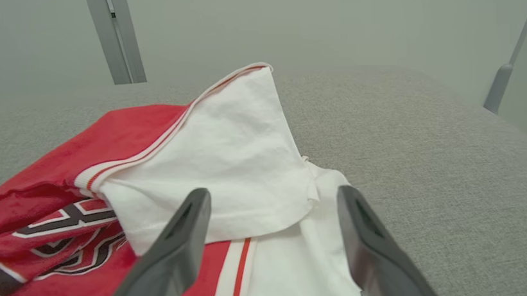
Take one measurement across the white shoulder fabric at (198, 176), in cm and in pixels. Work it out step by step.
Real size ≈ 12.8 cm
Edges: (115, 210), (292, 139)
Size in the image = √((292 − 115)² + (210 − 139)²) = 191 px
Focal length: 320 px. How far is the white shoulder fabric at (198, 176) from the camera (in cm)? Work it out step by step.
Depth = focal length × real size / size in the image = 320 × 12.8 / 191 = 21.4 cm
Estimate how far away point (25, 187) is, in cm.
18.9
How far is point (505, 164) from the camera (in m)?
0.29
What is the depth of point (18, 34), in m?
0.66
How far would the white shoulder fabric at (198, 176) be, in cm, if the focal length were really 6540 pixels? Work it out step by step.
Depth = focal length × real size / size in the image = 6540 × 12.8 / 191 = 438.3 cm
